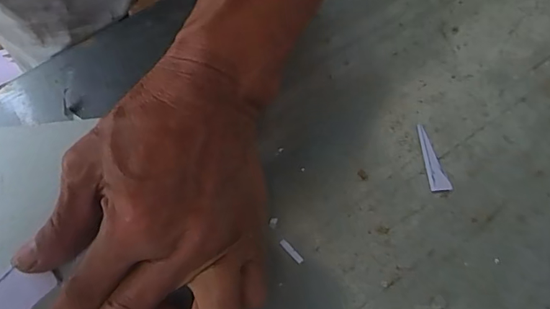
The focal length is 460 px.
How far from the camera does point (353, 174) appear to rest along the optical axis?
0.256 meters

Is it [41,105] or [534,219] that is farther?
[41,105]

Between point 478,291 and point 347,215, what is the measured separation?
76 millimetres

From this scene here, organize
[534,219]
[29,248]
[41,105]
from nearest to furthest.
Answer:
[29,248] < [534,219] < [41,105]

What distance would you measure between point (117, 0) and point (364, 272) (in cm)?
35.4

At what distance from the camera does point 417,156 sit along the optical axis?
0.852 ft

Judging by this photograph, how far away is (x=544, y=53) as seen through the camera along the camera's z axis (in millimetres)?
287

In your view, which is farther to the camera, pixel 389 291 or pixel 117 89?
pixel 117 89

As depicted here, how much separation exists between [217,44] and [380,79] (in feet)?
0.364

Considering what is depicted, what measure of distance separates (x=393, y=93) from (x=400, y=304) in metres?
0.121

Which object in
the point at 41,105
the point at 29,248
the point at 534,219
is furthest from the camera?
the point at 41,105

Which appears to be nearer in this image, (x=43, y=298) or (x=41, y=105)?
(x=43, y=298)

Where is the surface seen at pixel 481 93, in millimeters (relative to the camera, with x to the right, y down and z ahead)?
(124, -37, 274)

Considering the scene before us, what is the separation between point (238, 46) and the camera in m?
0.218

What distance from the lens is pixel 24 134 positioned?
0.264 meters

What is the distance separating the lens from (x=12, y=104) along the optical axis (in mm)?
272

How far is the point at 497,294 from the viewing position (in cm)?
23.2

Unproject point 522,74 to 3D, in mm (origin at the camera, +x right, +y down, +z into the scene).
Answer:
(152, -49, 280)

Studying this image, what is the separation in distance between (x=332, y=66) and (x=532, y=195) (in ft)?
0.443

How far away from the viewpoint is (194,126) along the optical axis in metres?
0.205

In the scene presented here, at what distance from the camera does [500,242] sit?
9.53 inches

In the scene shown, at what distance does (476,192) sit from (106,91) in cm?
22.1

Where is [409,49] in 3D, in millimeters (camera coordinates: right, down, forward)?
(83, -65, 284)
